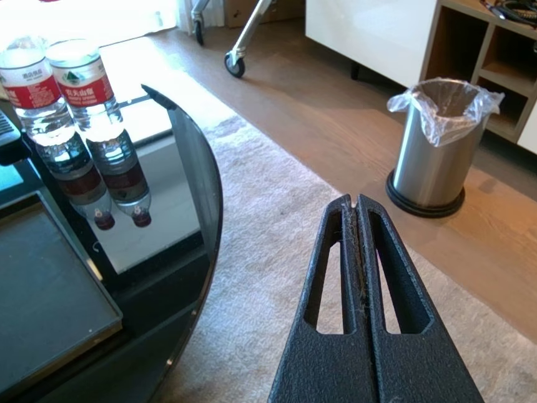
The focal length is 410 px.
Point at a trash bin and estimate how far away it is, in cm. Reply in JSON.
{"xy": [450, 105], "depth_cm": 107.7}
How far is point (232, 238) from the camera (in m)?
1.065
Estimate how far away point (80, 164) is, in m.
0.537
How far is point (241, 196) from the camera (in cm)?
117.5
